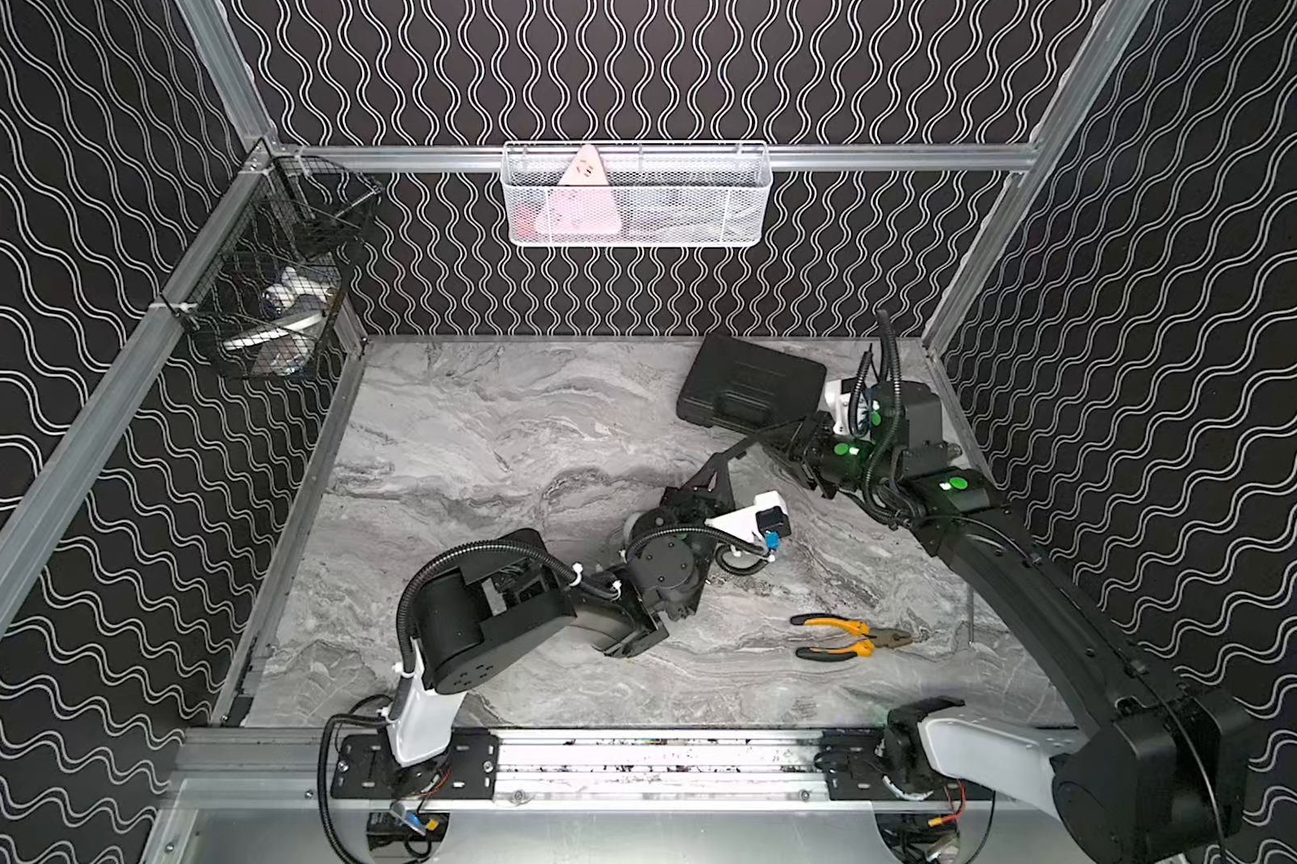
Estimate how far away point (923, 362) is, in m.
1.206
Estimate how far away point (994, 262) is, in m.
1.082
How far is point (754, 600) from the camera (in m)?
0.901
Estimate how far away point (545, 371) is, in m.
1.182
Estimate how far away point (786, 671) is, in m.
0.836
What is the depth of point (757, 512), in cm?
70.4
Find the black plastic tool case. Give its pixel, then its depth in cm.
(731, 384), 109.0 cm
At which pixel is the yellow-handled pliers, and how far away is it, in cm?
(870, 636), 86.3 cm
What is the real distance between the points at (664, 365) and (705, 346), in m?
0.095
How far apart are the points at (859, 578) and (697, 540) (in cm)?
35.2
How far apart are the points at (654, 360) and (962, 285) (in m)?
0.588
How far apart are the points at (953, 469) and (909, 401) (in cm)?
9.3
